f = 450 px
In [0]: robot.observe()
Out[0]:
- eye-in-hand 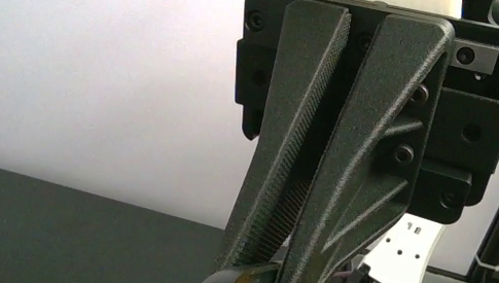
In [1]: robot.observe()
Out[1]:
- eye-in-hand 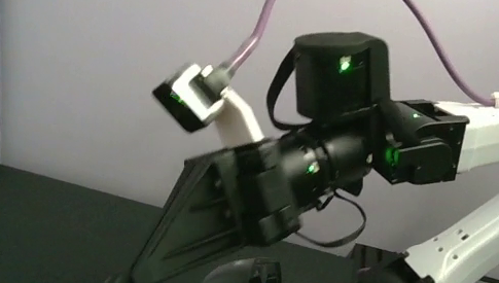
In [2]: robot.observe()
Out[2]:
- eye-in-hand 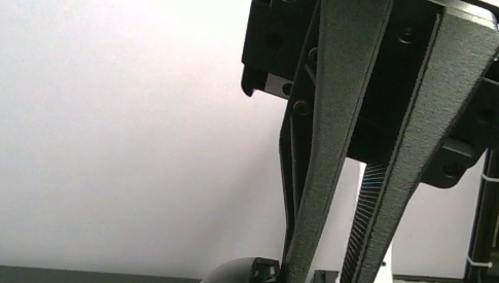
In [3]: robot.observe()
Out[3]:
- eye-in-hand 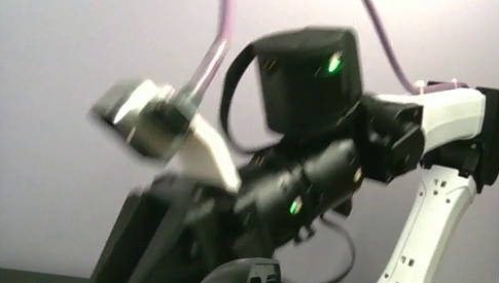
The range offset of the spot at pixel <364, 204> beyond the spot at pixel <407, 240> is twenty-seven centimetres.
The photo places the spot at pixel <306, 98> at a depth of twenty-seven centimetres.
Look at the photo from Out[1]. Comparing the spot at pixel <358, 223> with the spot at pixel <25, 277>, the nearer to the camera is the spot at pixel <25, 277>.
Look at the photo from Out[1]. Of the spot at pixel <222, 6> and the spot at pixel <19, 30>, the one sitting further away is the spot at pixel <19, 30>.
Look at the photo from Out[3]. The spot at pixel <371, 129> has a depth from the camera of thirty-two centimetres.
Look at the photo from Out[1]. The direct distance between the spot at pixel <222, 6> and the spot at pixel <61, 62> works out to thirty-one centimetres.
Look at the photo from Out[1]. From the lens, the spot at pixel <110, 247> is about sixty-nine centimetres away.
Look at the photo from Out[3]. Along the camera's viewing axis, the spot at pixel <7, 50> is eighty-five centimetres out.
